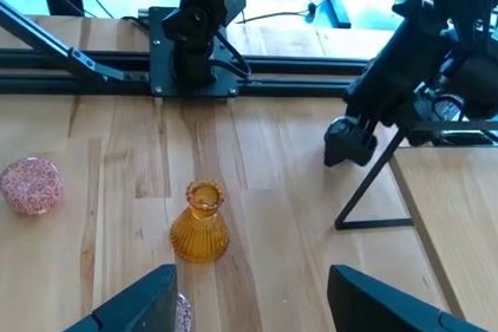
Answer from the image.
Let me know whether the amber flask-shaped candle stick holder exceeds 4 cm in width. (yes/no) Yes.
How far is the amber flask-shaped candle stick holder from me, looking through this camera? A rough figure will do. Around 42 cm.
